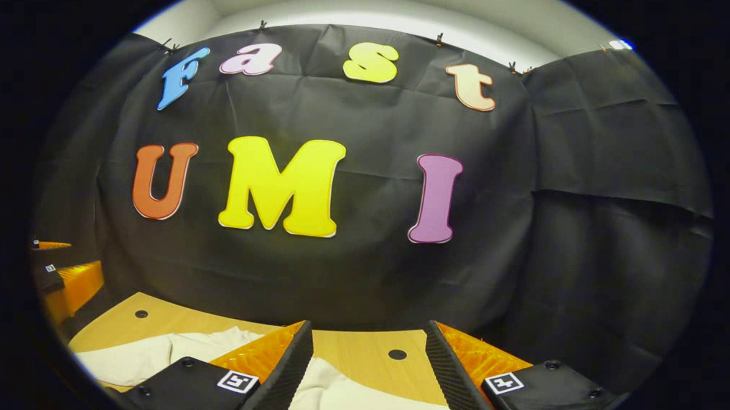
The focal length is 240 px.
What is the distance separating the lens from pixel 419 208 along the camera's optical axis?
0.734 meters

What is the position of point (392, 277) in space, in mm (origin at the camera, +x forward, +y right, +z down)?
(715, 89, 269)

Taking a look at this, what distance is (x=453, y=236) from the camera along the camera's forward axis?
0.757m

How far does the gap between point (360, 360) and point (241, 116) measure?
95.1 centimetres

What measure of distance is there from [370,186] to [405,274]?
1.140 ft

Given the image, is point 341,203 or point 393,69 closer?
point 341,203

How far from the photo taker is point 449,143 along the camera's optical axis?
2.585ft

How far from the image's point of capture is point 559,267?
0.563 meters

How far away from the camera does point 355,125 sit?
0.732 m

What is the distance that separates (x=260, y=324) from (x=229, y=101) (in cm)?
88.5

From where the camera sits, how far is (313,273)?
66.7 cm

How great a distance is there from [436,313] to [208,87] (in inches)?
52.31

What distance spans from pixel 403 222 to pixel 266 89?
720 millimetres

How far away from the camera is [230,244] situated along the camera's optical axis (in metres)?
0.617

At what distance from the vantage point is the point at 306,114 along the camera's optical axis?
707 millimetres

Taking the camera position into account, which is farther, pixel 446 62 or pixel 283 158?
pixel 446 62

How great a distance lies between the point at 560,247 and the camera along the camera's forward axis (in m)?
0.591

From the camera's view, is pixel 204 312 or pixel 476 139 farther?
pixel 476 139

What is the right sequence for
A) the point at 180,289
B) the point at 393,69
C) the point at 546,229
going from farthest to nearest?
the point at 393,69, the point at 546,229, the point at 180,289

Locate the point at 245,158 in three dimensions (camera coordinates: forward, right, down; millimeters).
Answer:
(642, -370, -176)

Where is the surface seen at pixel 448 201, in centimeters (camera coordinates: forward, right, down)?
(75.5, 28.4, -1.7)

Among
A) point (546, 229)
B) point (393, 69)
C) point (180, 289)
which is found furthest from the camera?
point (393, 69)

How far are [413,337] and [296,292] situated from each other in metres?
0.451
